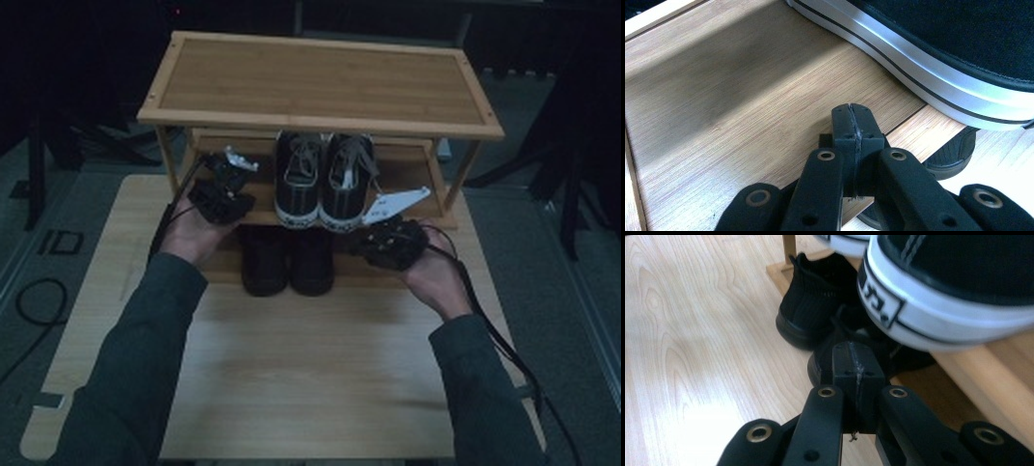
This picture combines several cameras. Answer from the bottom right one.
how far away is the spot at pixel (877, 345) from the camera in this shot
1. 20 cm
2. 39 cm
1.

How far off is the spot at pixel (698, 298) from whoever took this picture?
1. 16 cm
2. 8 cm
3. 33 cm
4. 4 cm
3.

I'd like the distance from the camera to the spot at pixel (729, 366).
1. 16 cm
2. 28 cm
2.

